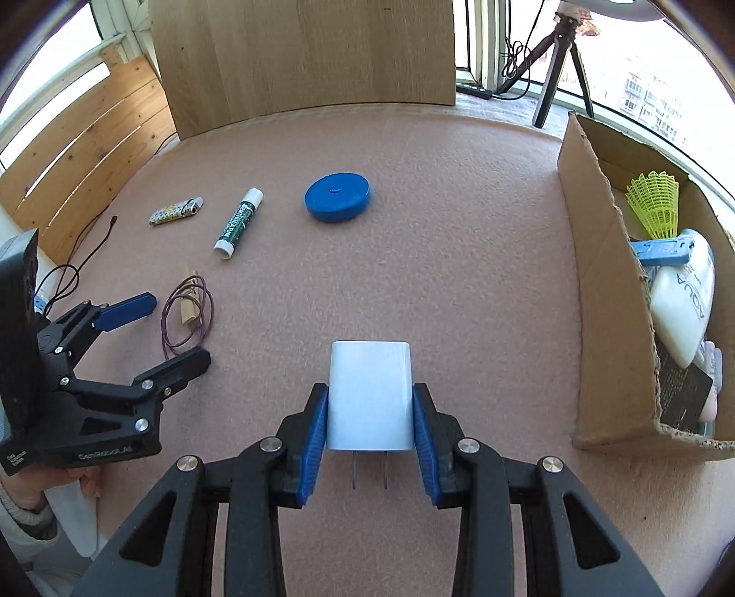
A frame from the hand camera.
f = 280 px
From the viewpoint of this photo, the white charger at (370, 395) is 10.7 cm away.
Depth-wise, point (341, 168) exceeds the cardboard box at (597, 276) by 11.6 cm.
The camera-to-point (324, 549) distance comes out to 10.1 cm.
